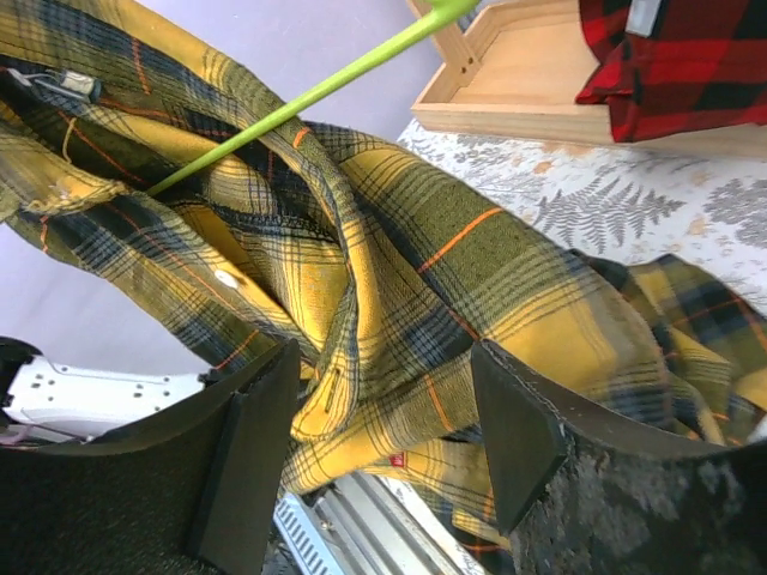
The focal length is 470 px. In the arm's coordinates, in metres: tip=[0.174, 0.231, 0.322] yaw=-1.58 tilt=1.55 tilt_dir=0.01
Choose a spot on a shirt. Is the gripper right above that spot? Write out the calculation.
Shirt: pixel (324, 238)
Spot straight below the gripper: (462, 405)
Offset right in the image ≈ -0.036 m
Offset up in the image ≈ 0.071 m
Image right, in the arm's axes = (cos(yaw), sin(yaw)) = (cos(-1.58), sin(-1.58)) = (-0.009, -1.000)
Image up, in the arm's axes = (-sin(yaw), cos(yaw)) = (1.000, -0.009)
Move = offset right × image right + offset up × image up = -0.036 × (-0.009, -1.000) + 0.071 × (1.000, -0.009) = (0.071, 0.035) m
New position = tip + move = (0.174, 0.231) + (0.071, 0.035) = (0.245, 0.266) m
Distance to move = √(0.071² + 0.035²) = 0.079 m
Lined up (within 0.02 m)? 0.079 ≥ 0.02, so no
